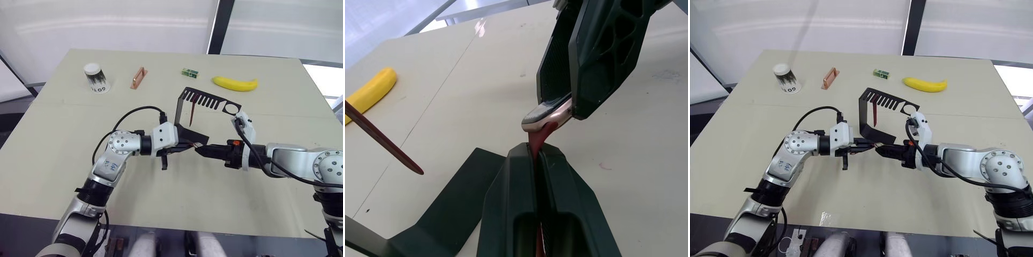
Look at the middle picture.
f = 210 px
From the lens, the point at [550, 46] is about 126 millimetres away.
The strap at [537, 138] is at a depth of 85 millimetres.
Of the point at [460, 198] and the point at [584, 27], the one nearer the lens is the point at [584, 27].
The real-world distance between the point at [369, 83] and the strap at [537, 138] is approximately 452 millimetres.
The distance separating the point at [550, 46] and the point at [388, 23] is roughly 936 millimetres.
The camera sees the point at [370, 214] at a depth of 235 millimetres.
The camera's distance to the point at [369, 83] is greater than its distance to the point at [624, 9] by 338 millimetres.
